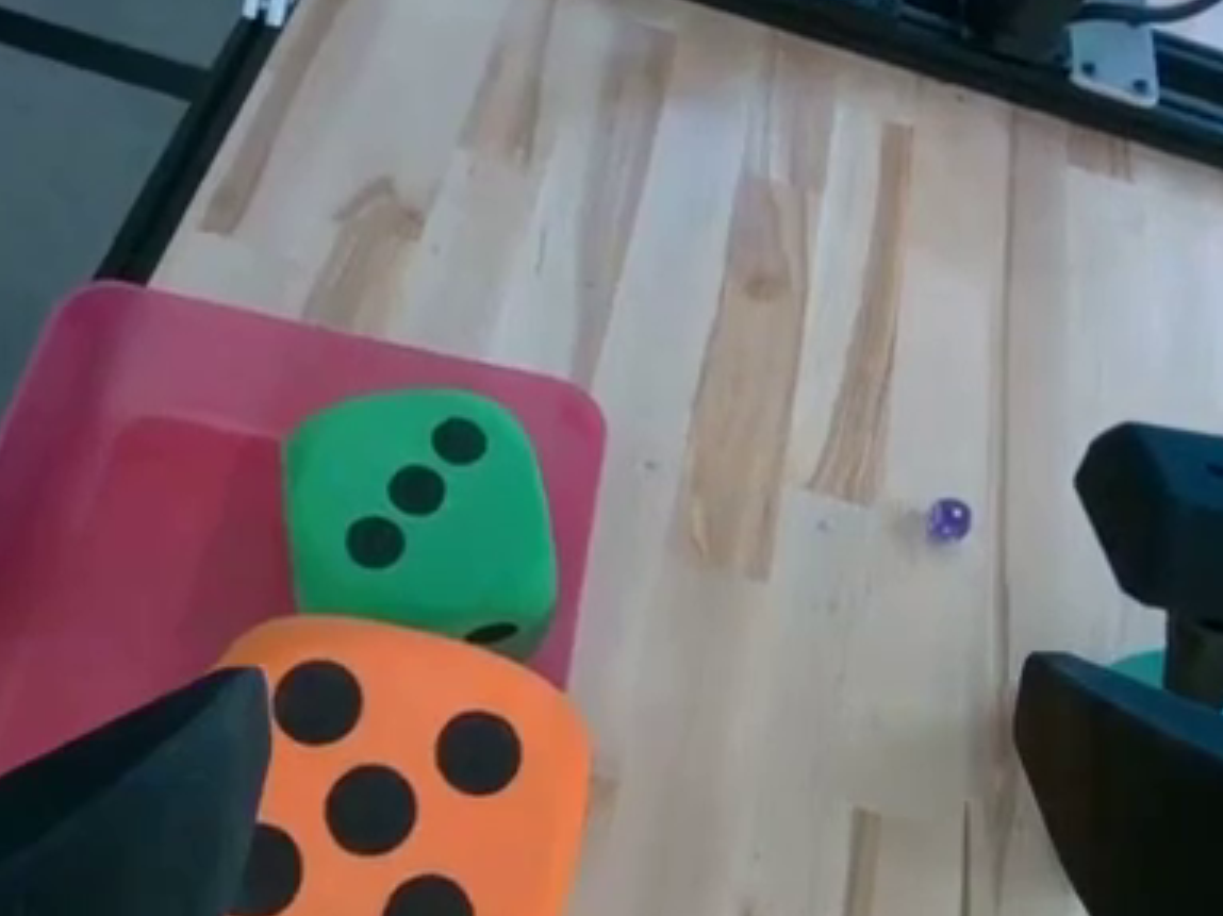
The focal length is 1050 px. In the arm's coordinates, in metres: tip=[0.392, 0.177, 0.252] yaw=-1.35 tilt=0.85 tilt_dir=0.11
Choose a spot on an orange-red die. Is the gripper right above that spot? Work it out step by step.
Orange-red die: at (391, 844)
Going straight down, the gripper lands at: (561, 886)
Gap right in the picture: about -0.033 m
Gap up in the picture: about 0.005 m
Picture right, in the arm's axes = (cos(yaw), sin(yaw)) = (cos(-1.35), sin(-1.35)) = (0.219, -0.976)
Picture up, in the arm's axes = (-sin(yaw), cos(yaw)) = (0.976, 0.219)
Move = gap right * picture right + gap up * picture up = -0.033 * (0.219, -0.976) + 0.005 * (0.976, 0.219) = (-0.002, 0.033) m
New position = tip + move = (0.392, 0.177) + (-0.002, 0.033) = (0.390, 0.210) m
Distance to move = sqrt((-0.002)^2 + 0.033^2) = 0.033 m
Lined up (within 0.02 m)? 0.033 >= 0.02, so no
